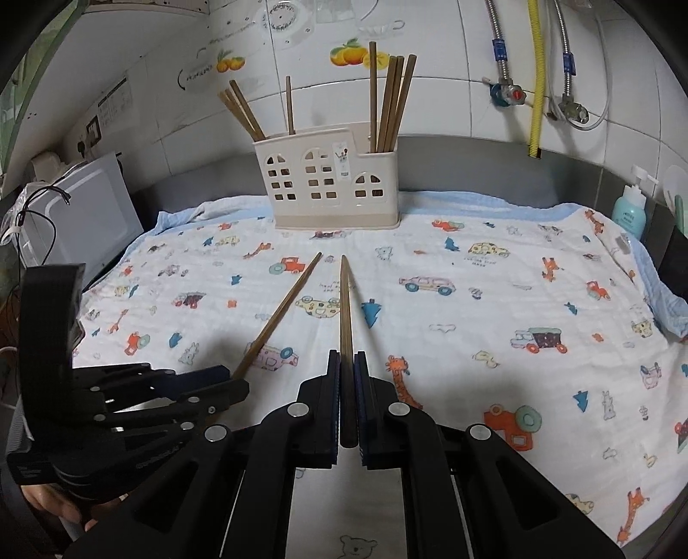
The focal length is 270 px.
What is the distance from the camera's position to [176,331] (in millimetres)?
248

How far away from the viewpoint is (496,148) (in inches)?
13.71

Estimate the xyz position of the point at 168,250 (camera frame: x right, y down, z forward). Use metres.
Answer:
(-0.331, -0.080, 0.418)

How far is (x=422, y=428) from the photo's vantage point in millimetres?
69

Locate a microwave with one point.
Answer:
[81, 215]

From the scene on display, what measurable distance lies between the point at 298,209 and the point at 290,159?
0.252 feet

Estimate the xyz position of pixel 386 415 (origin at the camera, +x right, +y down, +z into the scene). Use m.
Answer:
(0.014, 0.039, 0.077)

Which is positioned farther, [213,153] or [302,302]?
[213,153]

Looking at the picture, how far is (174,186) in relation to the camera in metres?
0.496

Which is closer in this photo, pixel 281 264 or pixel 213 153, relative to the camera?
pixel 281 264

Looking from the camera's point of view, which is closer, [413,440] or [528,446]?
[413,440]

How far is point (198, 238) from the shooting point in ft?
1.411

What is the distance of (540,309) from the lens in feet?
0.671

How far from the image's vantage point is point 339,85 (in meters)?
0.351

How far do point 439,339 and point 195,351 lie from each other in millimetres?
222

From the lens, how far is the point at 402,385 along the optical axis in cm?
17.7

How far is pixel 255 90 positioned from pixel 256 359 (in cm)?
47.2

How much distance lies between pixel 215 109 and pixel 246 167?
156 mm

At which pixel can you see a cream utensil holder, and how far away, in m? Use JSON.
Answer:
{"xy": [329, 183], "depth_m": 0.328}

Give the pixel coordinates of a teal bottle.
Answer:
(628, 215)
